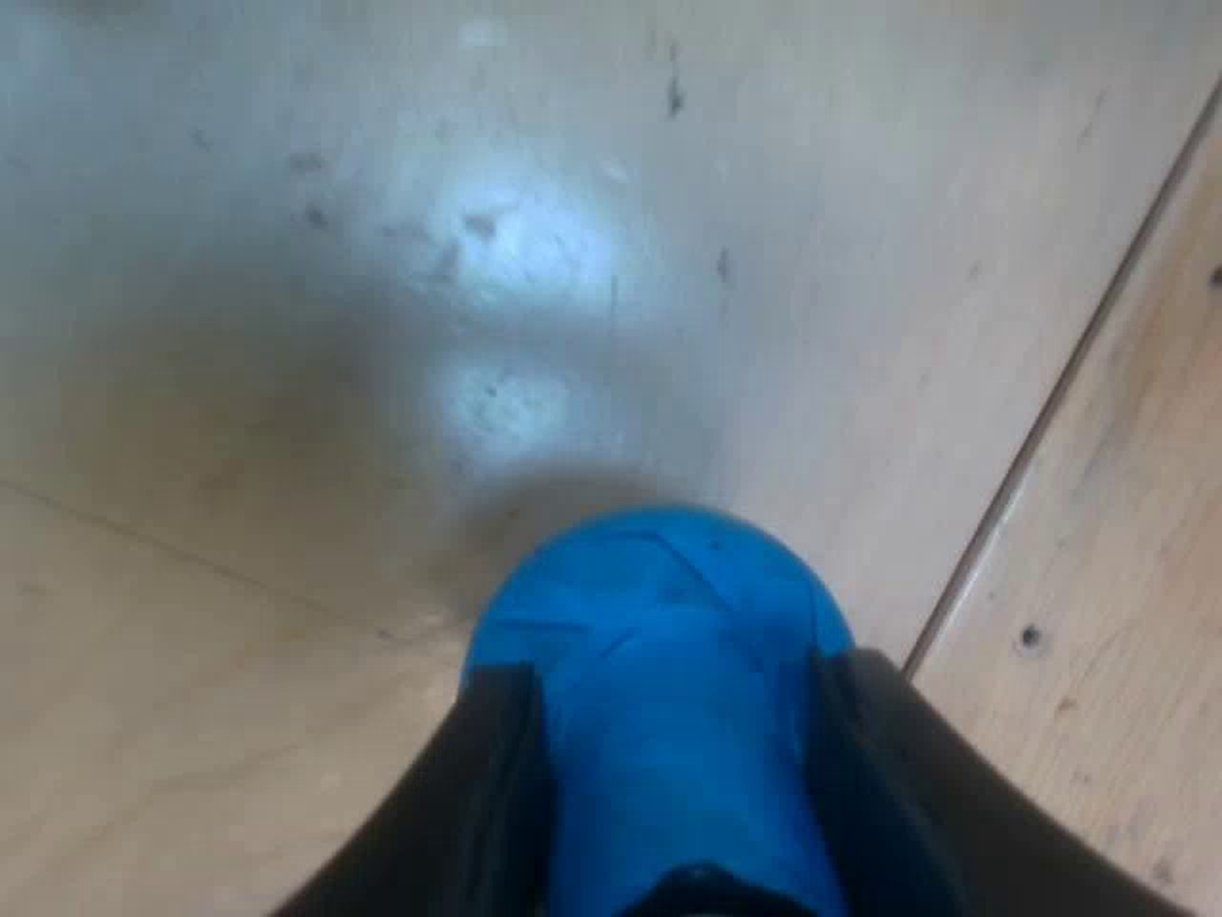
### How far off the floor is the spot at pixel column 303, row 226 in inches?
It's 0.0 inches up.

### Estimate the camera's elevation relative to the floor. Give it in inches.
The camera is at 7.1 inches.

